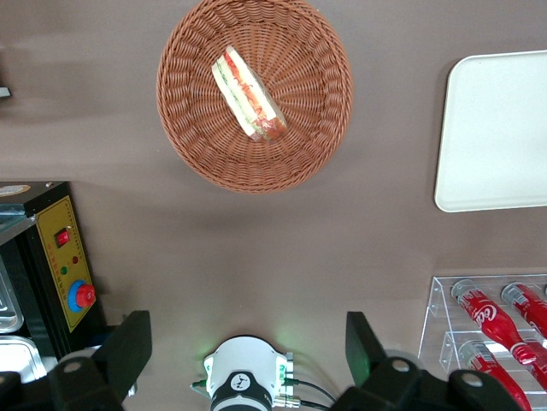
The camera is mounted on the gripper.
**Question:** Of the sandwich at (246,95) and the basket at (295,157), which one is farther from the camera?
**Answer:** the basket

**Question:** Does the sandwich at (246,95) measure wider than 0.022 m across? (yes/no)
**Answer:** yes

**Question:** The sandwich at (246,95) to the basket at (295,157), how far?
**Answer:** 15.0 cm

